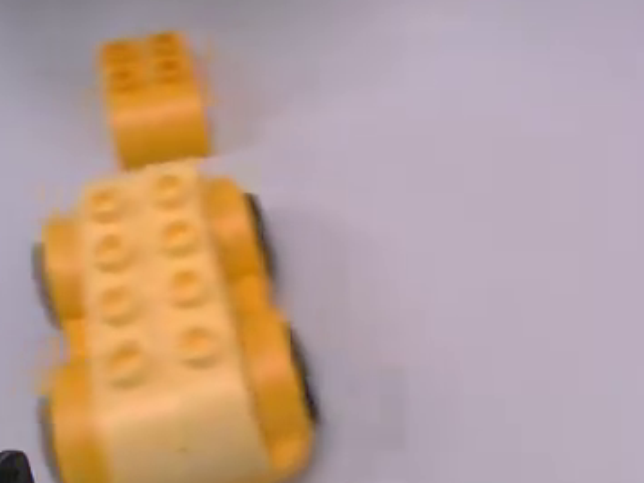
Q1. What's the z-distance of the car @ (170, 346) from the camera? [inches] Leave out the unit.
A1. 6.4

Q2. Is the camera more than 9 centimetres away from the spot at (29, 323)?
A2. Yes

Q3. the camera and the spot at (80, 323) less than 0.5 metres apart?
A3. Yes

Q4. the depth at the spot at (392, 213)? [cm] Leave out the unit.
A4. 23.4

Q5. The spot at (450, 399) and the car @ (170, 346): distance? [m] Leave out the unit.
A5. 0.078

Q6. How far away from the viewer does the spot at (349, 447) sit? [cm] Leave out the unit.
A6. 18.6

